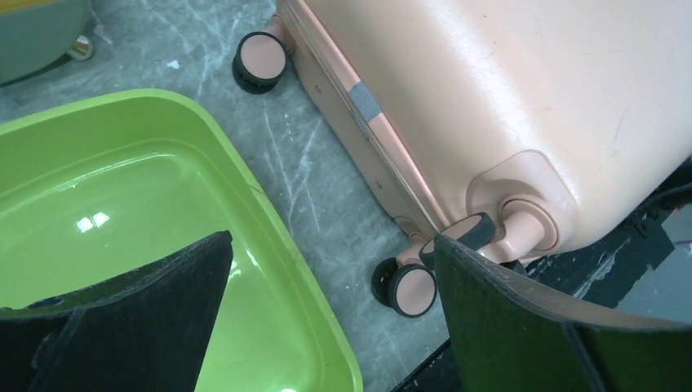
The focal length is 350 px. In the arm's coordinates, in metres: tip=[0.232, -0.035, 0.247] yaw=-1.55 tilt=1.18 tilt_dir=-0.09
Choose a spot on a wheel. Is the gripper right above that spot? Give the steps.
Wheel: pixel (260, 60)
Going straight down, the gripper lands at: (287, 269)
Gap right in the picture ~ -0.040 m
Gap up in the picture ~ 0.215 m
Picture right, in the arm's axes = (cos(yaw), sin(yaw)) = (cos(-1.55), sin(-1.55)) = (0.021, -1.000)
Picture up, in the arm's axes = (-sin(yaw), cos(yaw)) = (1.000, 0.021)
Move = gap right * picture right + gap up * picture up = -0.040 * (0.021, -1.000) + 0.215 * (1.000, 0.021) = (0.214, 0.045) m
Goal = tip + move = (0.232, -0.035) + (0.214, 0.045) = (0.446, 0.010) m
Distance to move = sqrt(0.214**2 + 0.045**2) = 0.219 m
Lined up (within 0.02 m)? 0.219 >= 0.02, so no
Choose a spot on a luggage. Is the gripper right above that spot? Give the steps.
Luggage: pixel (505, 108)
Going straight down, the gripper lands at: (287, 269)
Gap right in the picture ~ 0.118 m
Gap up in the picture ~ 0.095 m
Picture right, in the arm's axes = (cos(yaw), sin(yaw)) = (cos(-1.55), sin(-1.55)) = (0.021, -1.000)
Picture up, in the arm's axes = (-sin(yaw), cos(yaw)) = (1.000, 0.021)
Move = gap right * picture right + gap up * picture up = 0.118 * (0.021, -1.000) + 0.095 * (1.000, 0.021) = (0.097, -0.116) m
Goal = tip + move = (0.232, -0.035) + (0.097, -0.116) = (0.329, -0.151) m
Distance to move = sqrt(0.097**2 + (-0.116)**2) = 0.151 m
Lined up (within 0.02 m)? 0.151 >= 0.02, so no
